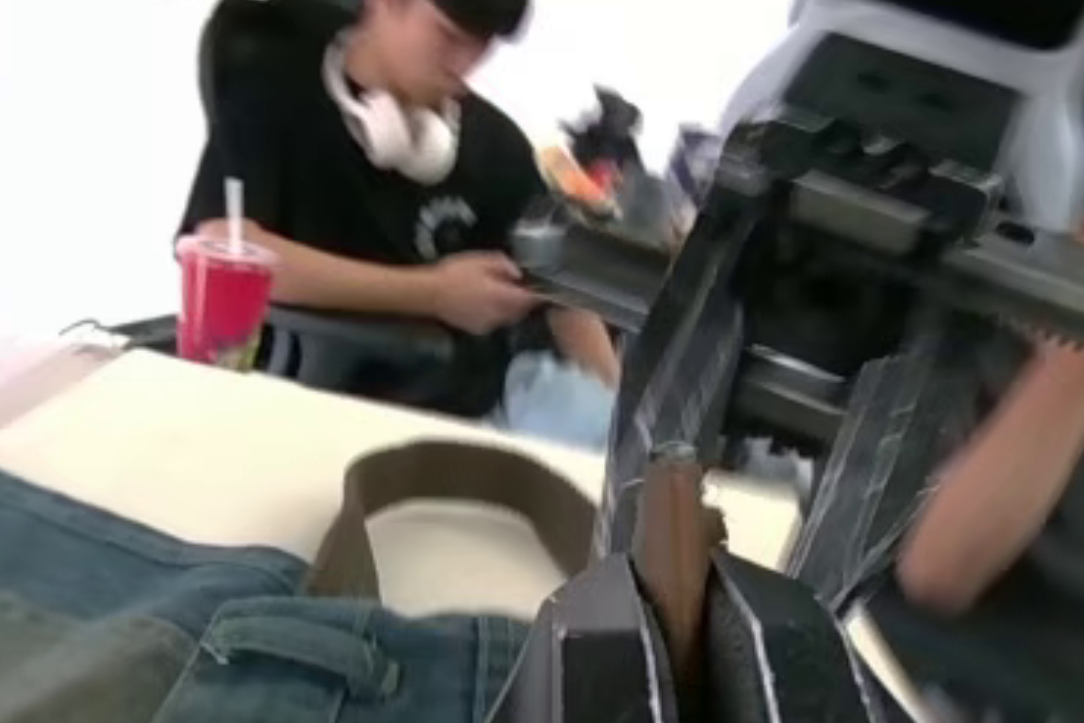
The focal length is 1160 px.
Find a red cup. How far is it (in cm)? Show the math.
Position in the image: (227, 274)
Endpoints: (185, 298), (266, 309)
Size in pixels = sqrt((266 - 185)^2 + (309 - 298)^2) = 82 px
Real size ≈ 7.3 cm
Depth = focal length * real size / size in pixels = 1160 * 7.3 / 82 = 103.3 cm
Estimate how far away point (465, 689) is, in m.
0.34
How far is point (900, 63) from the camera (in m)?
0.18
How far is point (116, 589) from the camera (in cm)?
39.3
